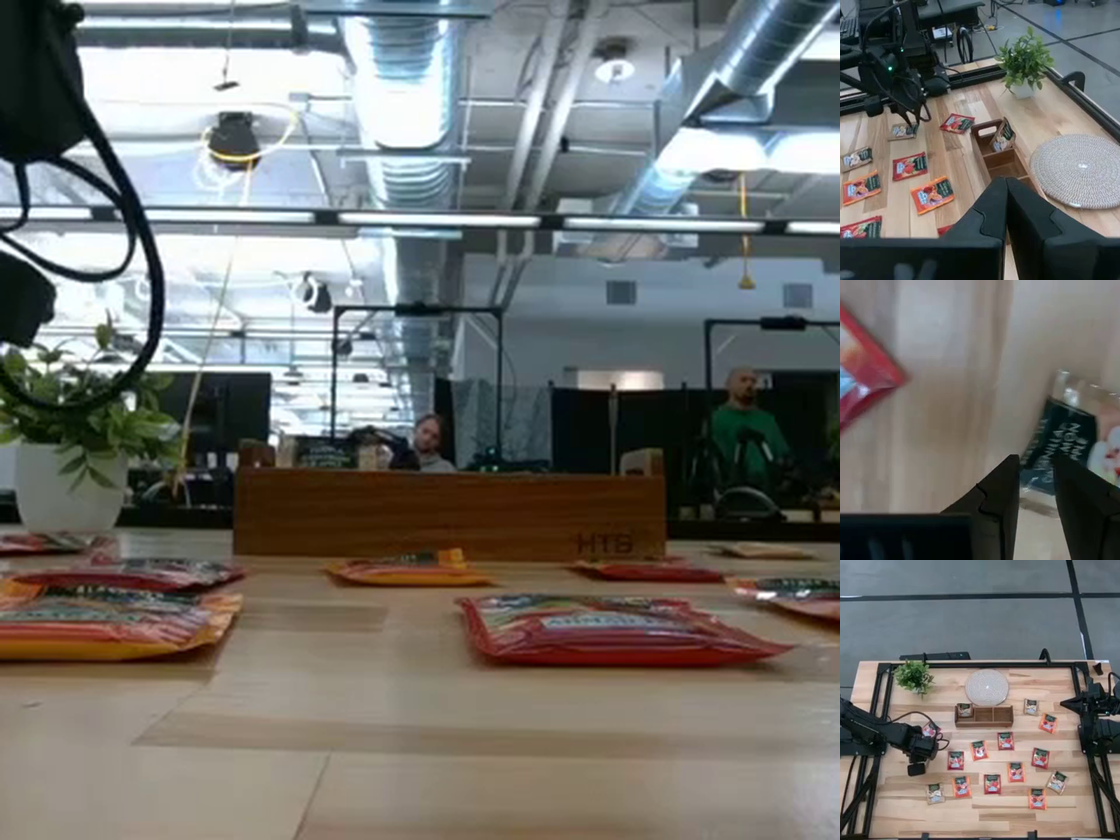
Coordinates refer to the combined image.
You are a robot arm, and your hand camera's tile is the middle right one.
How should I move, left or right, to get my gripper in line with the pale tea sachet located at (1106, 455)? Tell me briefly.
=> The answer is right.
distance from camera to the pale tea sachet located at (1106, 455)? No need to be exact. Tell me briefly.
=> It's about 0.12 metres away.
